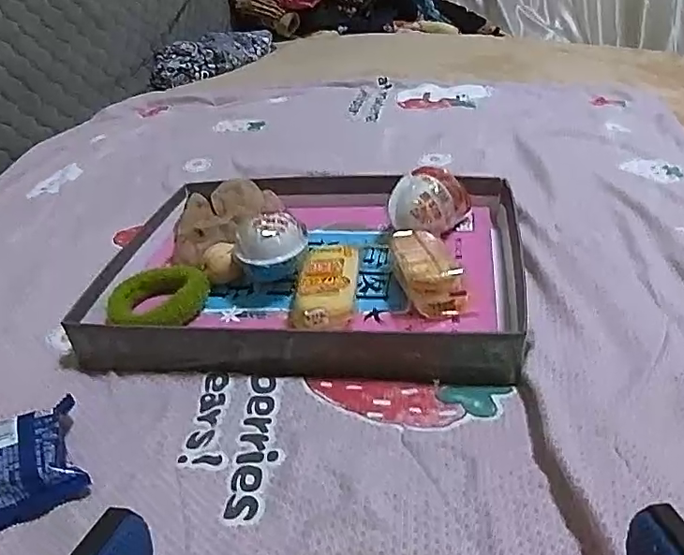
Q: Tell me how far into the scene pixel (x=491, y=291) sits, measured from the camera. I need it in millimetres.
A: 392 millimetres from the camera.
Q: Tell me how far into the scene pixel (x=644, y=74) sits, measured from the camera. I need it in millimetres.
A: 1092 millimetres from the camera.
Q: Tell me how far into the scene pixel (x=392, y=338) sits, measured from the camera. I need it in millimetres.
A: 320 millimetres from the camera.
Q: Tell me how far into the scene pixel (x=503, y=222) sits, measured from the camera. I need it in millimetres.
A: 461 millimetres from the camera.
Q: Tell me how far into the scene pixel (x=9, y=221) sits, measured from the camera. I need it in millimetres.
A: 605 millimetres from the camera.
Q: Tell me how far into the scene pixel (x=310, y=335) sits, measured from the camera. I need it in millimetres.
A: 330 millimetres from the camera.
